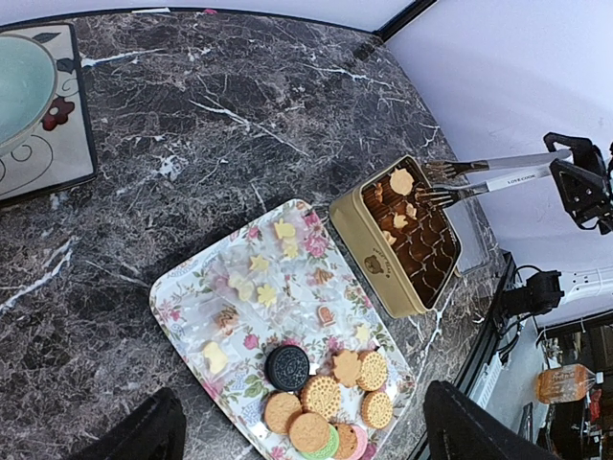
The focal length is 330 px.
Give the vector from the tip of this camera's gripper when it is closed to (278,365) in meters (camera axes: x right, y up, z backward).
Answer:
(-0.021, -0.069, -0.193)

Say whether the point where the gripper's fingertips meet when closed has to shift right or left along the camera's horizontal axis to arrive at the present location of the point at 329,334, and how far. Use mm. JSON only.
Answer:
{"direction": "right", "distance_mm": 31}

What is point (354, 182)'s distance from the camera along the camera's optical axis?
469 millimetres

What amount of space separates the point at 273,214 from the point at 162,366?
187 millimetres

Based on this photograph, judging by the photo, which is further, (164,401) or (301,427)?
(301,427)

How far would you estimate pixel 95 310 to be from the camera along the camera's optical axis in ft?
0.737

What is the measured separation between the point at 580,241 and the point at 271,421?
87.4 centimetres

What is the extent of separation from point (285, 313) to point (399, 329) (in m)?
0.191

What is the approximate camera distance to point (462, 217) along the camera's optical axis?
0.653 metres

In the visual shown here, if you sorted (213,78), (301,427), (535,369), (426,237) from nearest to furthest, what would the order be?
1. (301,427)
2. (213,78)
3. (426,237)
4. (535,369)

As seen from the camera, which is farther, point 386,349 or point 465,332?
point 465,332

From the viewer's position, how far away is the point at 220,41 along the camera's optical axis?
1.333 ft

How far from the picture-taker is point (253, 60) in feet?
1.414

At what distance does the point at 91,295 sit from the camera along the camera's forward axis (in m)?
0.226

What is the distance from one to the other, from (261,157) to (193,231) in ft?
0.426

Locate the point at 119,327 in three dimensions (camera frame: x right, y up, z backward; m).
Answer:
(-0.145, -0.078, -0.232)

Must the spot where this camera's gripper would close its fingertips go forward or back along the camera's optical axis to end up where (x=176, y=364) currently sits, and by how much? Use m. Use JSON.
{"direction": "forward", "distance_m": 0.157}

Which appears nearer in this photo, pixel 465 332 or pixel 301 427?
pixel 301 427

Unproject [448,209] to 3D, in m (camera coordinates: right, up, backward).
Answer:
(0.305, 0.044, -0.618)

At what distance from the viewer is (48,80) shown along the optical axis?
185mm

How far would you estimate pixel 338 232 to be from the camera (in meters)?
0.412

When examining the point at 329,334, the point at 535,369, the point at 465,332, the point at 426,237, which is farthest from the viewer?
the point at 535,369

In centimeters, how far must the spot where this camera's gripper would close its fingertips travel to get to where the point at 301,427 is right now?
22.4

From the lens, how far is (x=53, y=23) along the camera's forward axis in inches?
9.59

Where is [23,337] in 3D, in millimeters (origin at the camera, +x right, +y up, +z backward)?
(-210, -81, -181)

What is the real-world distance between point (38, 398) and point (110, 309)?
0.098 meters

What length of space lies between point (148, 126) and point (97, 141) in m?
0.058
